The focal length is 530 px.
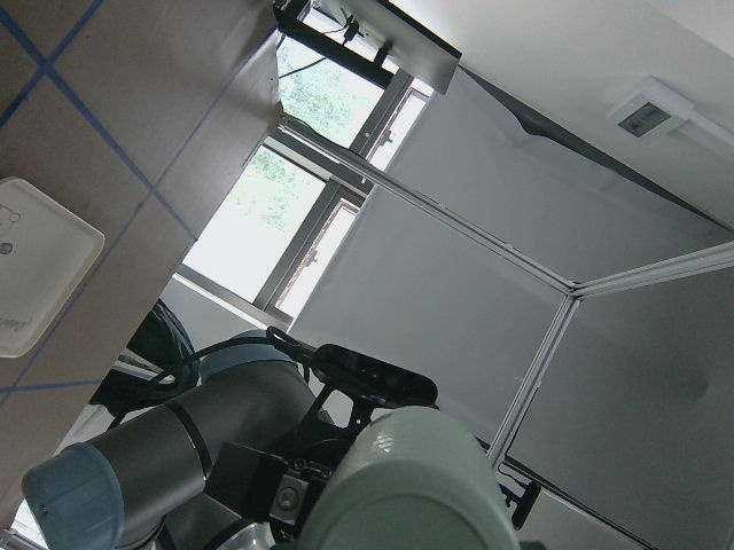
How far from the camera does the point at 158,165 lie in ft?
2.982

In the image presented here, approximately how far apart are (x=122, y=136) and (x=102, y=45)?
0.541 ft

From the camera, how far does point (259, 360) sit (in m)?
0.469

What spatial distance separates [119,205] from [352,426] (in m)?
0.670

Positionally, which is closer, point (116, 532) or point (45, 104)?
point (116, 532)

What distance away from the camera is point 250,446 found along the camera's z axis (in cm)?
43.2

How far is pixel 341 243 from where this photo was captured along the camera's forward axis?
8.699 feet

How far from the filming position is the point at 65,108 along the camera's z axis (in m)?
0.612

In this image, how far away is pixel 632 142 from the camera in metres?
2.812

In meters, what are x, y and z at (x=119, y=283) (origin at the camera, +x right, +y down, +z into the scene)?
(-0.480, 0.012, 1.035)

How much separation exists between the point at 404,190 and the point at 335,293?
49.82 inches

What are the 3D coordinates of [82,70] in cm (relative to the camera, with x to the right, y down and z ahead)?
(-32.3, -23.5, 60.2)

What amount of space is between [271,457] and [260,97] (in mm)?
1073

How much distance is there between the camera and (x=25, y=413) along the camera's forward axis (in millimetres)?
964

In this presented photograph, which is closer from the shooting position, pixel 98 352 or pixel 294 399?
pixel 294 399

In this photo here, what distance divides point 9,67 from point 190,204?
2.144 feet

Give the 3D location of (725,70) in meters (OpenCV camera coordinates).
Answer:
(1.433, -0.829, 2.115)

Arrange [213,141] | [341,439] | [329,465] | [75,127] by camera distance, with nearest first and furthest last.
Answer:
[329,465]
[341,439]
[75,127]
[213,141]

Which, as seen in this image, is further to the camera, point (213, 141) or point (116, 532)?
point (213, 141)

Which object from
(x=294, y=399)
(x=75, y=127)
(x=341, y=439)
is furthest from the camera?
(x=75, y=127)

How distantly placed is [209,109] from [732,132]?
7.950ft

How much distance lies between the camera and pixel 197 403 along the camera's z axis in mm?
431

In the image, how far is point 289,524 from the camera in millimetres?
237
